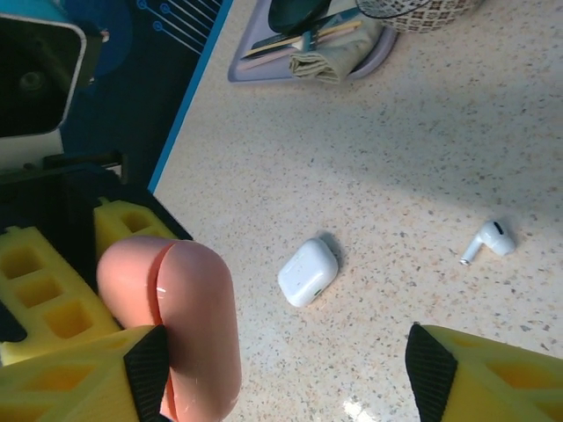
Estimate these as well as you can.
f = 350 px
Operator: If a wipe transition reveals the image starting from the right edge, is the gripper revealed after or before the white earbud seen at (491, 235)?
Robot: after
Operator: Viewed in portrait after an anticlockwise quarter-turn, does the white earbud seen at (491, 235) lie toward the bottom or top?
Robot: top
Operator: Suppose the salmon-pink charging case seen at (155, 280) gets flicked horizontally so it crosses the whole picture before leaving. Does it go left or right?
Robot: right
